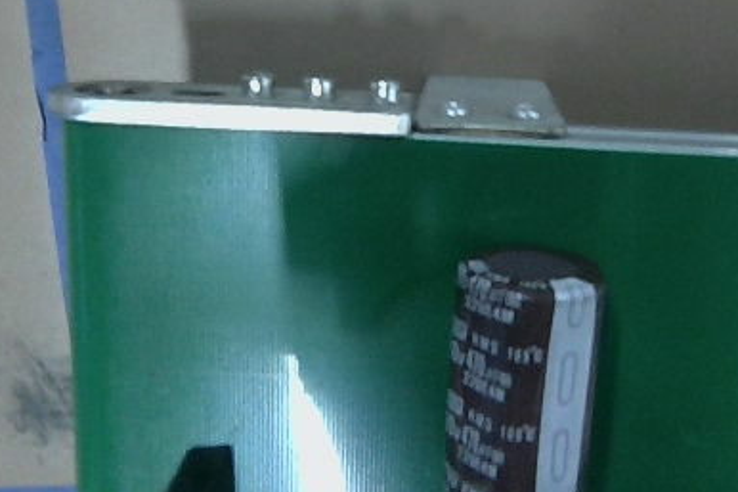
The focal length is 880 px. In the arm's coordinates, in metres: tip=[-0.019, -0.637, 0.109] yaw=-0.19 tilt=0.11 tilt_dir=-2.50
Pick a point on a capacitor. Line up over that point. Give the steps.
Capacitor: pixel (526, 316)
Where the gripper would land: (488, 381)
Error right in the picture: about 0.008 m
Error up in the picture: about 0.016 m
Picture right, in the arm's axes = (cos(yaw), sin(yaw)) = (cos(-0.19), sin(-0.19)) = (0.982, -0.189)
Picture up, in the arm's axes = (-sin(yaw), cos(yaw)) = (0.189, 0.982)
Move = error right * picture right + error up * picture up = 0.008 * (0.982, -0.189) + 0.016 * (0.189, 0.982) = (0.011, 0.014) m
New position = tip + move = (-0.019, -0.637) + (0.011, 0.014) = (-0.008, -0.623) m
Length of the move = sqrt(0.011^2 + 0.014^2) = 0.018 m
Already lined up (within 0.02 m)? 0.018 < 0.02, so yes
